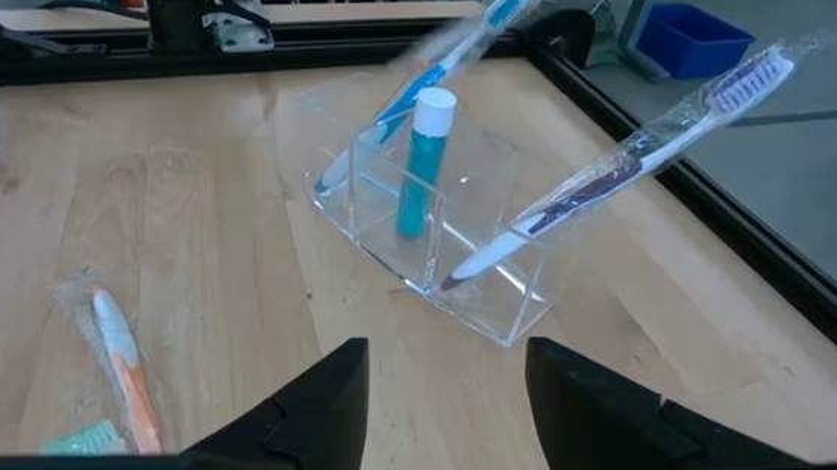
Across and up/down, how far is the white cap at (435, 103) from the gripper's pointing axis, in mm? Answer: right by 9 mm; up by 48 mm
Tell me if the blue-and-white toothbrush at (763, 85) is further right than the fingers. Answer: yes
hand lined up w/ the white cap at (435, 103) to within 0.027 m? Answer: no
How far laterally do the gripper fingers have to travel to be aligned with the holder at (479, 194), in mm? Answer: right by 49 mm
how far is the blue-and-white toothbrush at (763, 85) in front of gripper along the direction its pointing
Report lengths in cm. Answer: roughly 7.4 cm
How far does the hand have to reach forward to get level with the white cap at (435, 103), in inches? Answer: roughly 7.5 in
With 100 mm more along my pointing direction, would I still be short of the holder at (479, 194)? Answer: yes
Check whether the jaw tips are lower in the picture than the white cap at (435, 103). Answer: yes
